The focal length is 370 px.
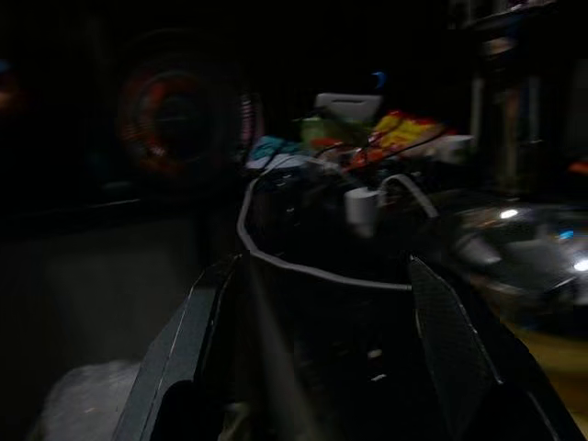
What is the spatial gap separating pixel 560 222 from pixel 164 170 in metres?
0.702

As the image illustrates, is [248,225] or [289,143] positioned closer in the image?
[248,225]

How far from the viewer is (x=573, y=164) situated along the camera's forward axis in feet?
1.438

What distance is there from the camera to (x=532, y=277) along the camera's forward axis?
22.4cm

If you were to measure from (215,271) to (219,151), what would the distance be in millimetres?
739

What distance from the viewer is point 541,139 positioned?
0.446 metres

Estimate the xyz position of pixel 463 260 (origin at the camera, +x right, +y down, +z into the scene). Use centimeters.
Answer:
(11.5, 3.2, 25.6)

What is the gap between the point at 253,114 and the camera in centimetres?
78.7

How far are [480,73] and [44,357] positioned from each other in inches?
42.85

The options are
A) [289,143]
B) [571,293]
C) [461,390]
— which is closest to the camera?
[461,390]

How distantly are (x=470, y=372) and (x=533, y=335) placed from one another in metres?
0.162

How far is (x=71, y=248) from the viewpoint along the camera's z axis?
2.848ft

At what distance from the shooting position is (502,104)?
453mm

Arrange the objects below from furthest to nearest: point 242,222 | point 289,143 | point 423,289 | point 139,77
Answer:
1. point 289,143
2. point 139,77
3. point 242,222
4. point 423,289

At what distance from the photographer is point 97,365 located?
903 mm

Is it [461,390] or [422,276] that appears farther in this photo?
[422,276]

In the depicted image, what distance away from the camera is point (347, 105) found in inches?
42.86

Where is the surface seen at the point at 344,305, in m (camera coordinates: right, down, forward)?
(0.043, 0.080, 0.325)

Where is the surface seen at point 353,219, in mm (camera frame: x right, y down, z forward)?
(64, 6, 414)

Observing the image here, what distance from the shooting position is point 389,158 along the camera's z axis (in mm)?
724

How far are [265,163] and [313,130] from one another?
19.7 centimetres

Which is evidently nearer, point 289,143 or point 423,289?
point 423,289

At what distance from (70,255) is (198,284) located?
3.053 feet
